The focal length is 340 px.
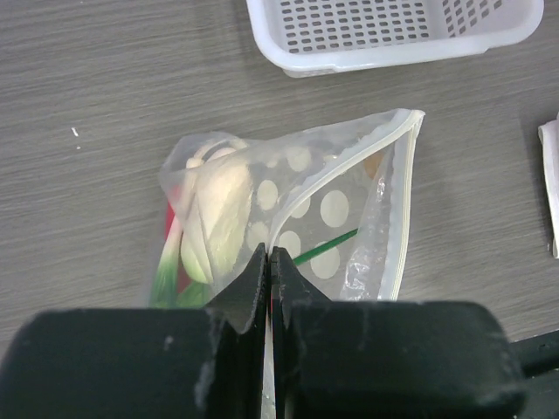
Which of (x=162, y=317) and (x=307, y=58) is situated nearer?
(x=162, y=317)

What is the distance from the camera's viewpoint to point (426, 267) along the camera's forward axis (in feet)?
1.269

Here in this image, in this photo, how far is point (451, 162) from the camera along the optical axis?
39.8 centimetres

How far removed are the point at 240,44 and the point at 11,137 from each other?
26.3 cm

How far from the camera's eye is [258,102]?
0.382 metres

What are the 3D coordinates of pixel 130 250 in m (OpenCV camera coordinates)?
(-0.158, 0.042, 0.359)

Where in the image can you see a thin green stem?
[324,247]

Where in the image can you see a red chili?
[169, 212]

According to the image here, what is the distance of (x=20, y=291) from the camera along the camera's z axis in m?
0.347

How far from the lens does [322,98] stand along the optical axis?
389 millimetres

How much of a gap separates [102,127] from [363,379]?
1.323 feet

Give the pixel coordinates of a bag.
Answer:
[336, 205]

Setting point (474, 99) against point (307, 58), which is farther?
point (474, 99)

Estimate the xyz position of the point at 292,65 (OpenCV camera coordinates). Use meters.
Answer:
(0.010, -0.119, 0.280)

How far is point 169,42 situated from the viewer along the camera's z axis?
378 mm

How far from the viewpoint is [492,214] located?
1.305 feet

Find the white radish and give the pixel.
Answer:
[218, 223]

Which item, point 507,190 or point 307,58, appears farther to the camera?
point 507,190

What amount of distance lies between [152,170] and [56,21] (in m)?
0.194

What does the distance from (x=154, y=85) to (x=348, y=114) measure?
219mm

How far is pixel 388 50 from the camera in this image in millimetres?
287
